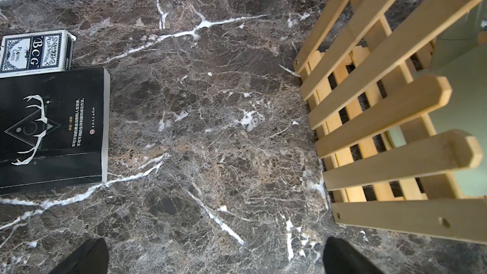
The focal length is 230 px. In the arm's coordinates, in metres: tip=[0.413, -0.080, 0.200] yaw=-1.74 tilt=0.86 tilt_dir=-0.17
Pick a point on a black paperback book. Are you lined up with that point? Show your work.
Black paperback book: pixel (21, 138)
Going straight down, the gripper lands at: (213, 230)
Gap right in the picture ≈ -0.239 m
Gap up in the picture ≈ 0.098 m
Picture right, in the arm's axes = (cos(yaw), sin(yaw)) = (cos(-1.74), sin(-1.74)) = (-0.168, -0.986)
Picture up, in the arm's axes = (-sin(yaw), cos(yaw)) = (0.986, -0.168)
Move = gap right × picture right + gap up × picture up = -0.239 × (-0.168, -0.986) + 0.098 × (0.986, -0.168) = (0.137, 0.219) m
New position = tip + move = (0.413, -0.080) + (0.137, 0.219) = (0.550, 0.139) m
Length of the move = √(0.137² + 0.219²) = 0.258 m
Lined up (within 0.02 m)? 0.258 ≥ 0.02, so no
